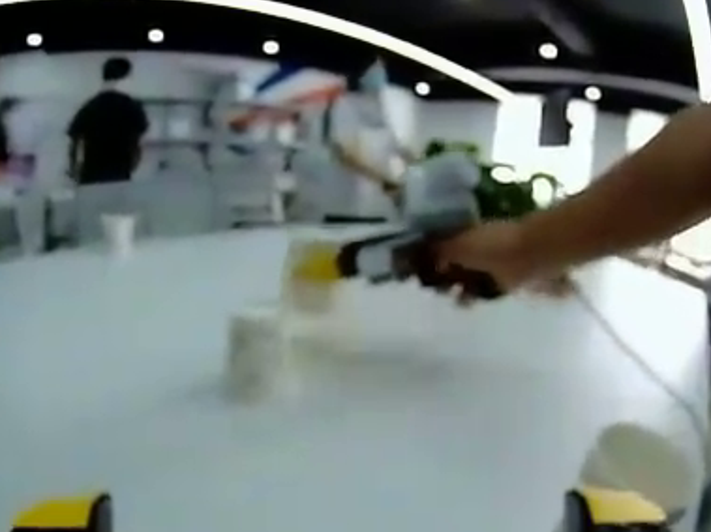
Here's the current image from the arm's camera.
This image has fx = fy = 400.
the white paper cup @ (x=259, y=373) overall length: 86 mm
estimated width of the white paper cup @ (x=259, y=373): 57 mm
